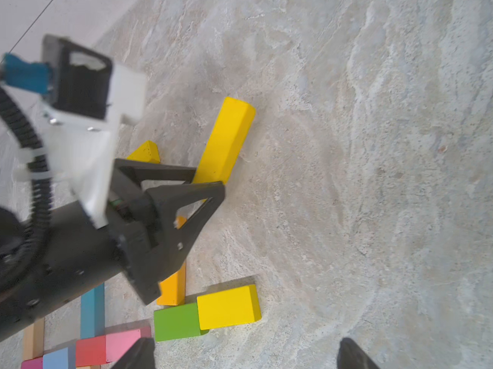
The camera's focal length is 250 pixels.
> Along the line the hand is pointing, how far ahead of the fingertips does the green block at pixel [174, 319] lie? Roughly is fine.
12 centimeters
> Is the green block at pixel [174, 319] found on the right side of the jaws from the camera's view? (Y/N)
N
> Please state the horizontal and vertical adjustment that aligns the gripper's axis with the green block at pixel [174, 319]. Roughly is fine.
left 7 centimeters, down 13 centimeters
